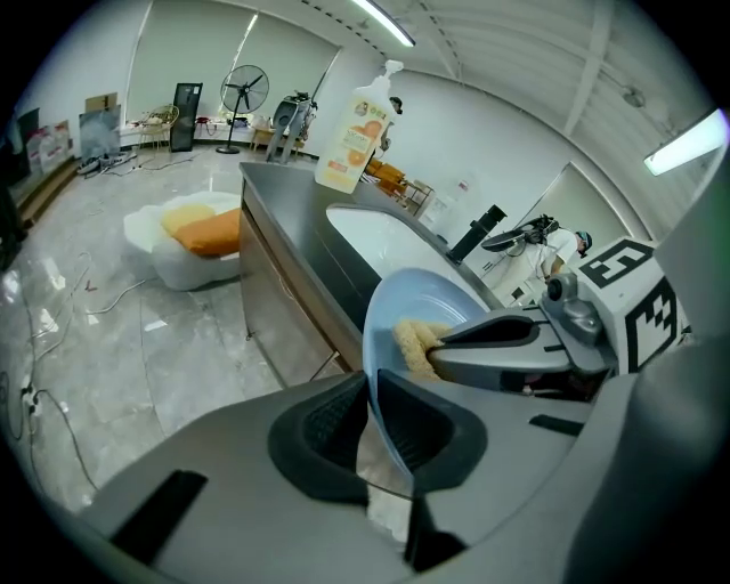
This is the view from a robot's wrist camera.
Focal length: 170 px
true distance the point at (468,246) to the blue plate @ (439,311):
330 millimeters
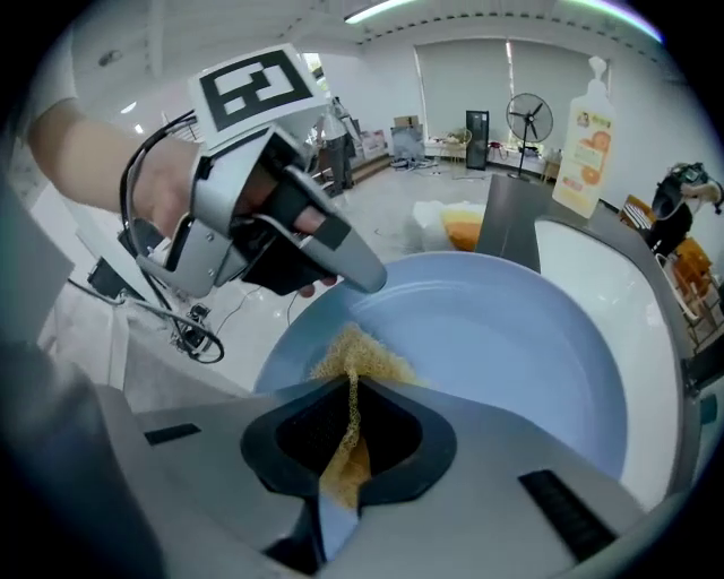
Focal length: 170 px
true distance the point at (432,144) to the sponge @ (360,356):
4036 millimeters
